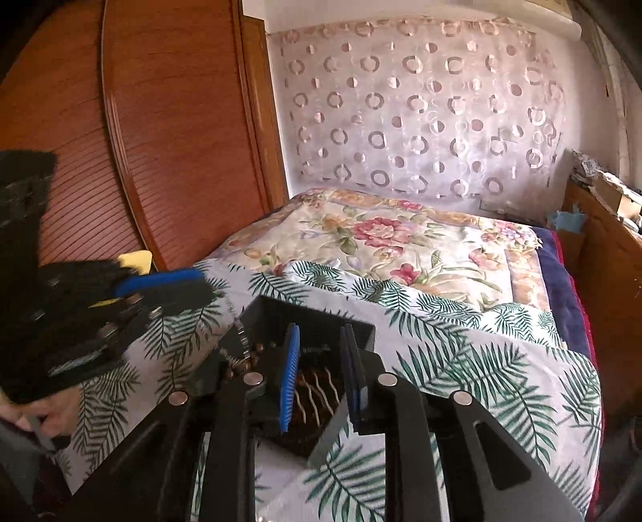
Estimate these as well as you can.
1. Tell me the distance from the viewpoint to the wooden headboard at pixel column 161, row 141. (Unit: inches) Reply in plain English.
The range from the camera to the wooden headboard at pixel column 161, row 141 is 27.1 inches.
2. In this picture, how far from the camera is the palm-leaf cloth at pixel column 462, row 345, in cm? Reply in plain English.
In this image, the depth of the palm-leaf cloth at pixel column 462, row 345 is roughly 22.8 centimetres.
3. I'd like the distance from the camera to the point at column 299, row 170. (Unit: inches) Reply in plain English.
The point at column 299, row 170 sits 85.1 inches from the camera.
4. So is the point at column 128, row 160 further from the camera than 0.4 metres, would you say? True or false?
true
